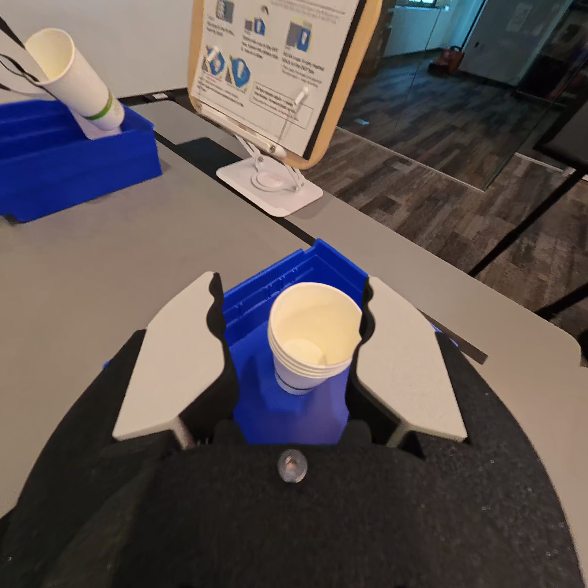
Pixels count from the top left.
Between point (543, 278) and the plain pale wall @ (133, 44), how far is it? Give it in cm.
384.2 centimetres.
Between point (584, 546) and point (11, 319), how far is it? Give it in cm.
72.8 centimetres.
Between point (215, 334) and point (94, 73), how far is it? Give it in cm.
56.3 centimetres.
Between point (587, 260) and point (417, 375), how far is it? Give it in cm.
270.1 centimetres.
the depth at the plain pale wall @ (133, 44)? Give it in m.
2.264 metres.
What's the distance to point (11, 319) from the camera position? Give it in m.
0.331 metres.
